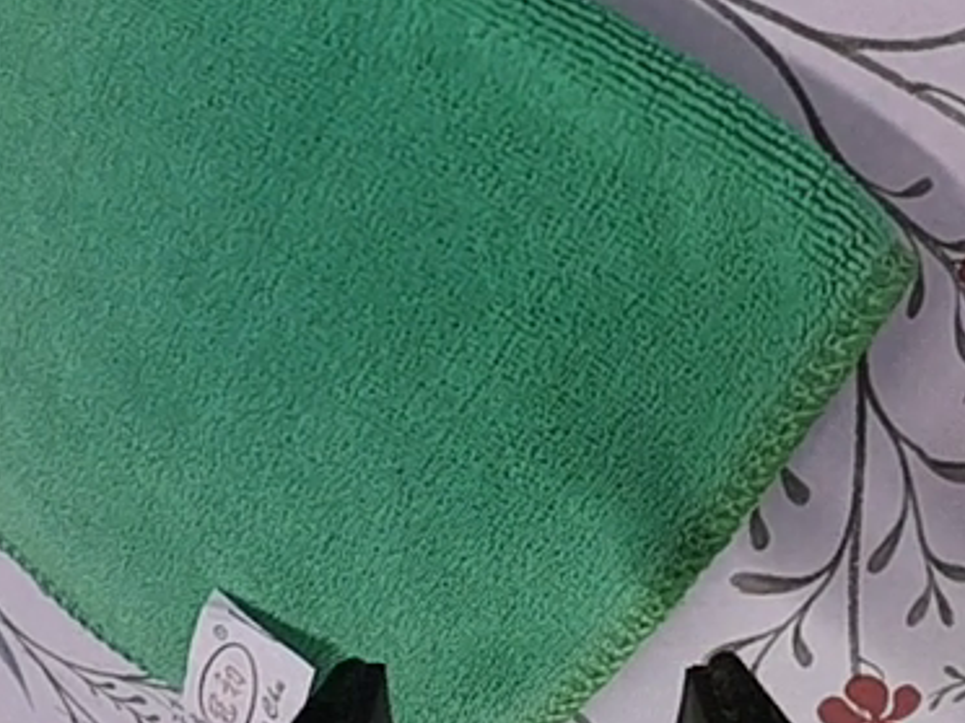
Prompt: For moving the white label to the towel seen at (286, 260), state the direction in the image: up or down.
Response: up

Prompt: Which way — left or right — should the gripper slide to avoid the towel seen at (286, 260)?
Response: right

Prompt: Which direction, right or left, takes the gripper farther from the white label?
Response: right

